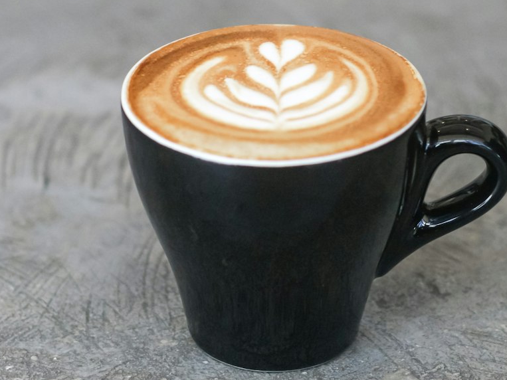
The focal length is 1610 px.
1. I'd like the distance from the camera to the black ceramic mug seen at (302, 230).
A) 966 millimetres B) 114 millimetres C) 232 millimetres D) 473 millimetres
D
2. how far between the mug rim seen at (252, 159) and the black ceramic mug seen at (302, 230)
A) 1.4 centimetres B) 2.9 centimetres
B
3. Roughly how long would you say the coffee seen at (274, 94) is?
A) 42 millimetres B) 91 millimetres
B
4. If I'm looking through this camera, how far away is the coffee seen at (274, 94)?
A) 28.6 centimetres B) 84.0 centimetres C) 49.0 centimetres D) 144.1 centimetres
C
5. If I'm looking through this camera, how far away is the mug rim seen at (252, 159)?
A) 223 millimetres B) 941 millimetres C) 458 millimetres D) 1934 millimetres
C
